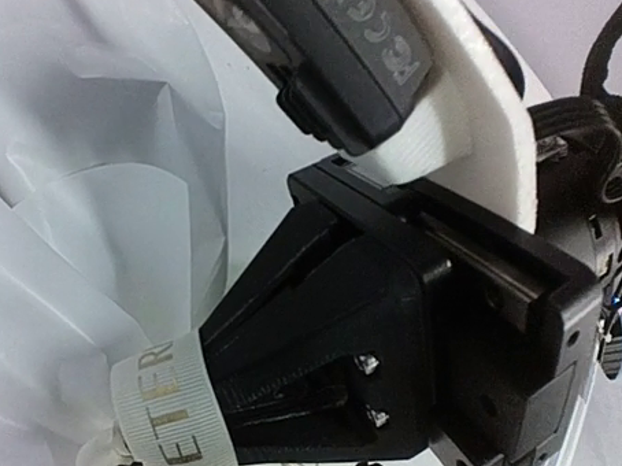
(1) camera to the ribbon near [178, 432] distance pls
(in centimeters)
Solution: About 9.5 cm
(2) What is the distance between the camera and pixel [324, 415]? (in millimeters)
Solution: About 115 mm
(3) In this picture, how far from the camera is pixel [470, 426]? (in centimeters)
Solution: About 10.4 cm
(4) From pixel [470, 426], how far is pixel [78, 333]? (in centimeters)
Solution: About 11.1 cm
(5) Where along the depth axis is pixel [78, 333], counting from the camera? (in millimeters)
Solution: About 123 mm
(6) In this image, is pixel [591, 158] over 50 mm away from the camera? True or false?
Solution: True
